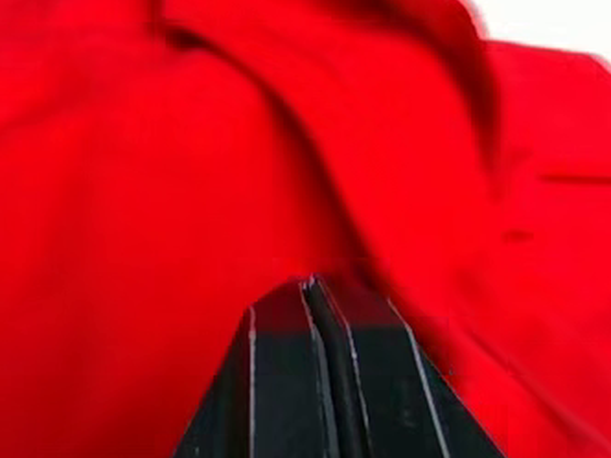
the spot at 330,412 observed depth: 2.6 inches.
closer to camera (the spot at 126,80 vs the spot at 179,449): The spot at 179,449.
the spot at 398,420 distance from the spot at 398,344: 0.4 inches.
